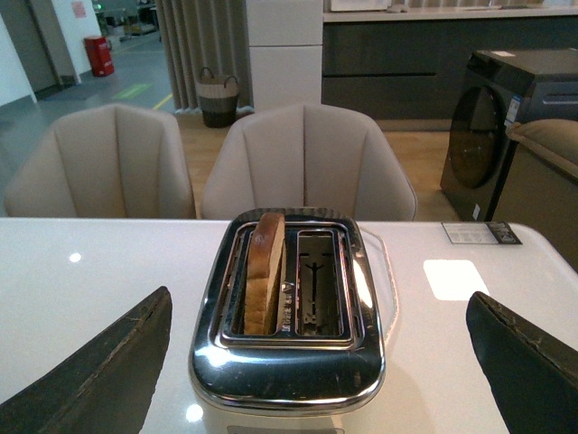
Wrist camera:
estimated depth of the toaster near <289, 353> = 27.0 cm
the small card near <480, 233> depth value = 72.4 cm
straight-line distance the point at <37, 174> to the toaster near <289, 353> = 93.2 cm
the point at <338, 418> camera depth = 26.2 cm
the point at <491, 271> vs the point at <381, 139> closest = the point at <491, 271>
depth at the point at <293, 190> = 92.2 cm
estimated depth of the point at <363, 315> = 30.0 cm
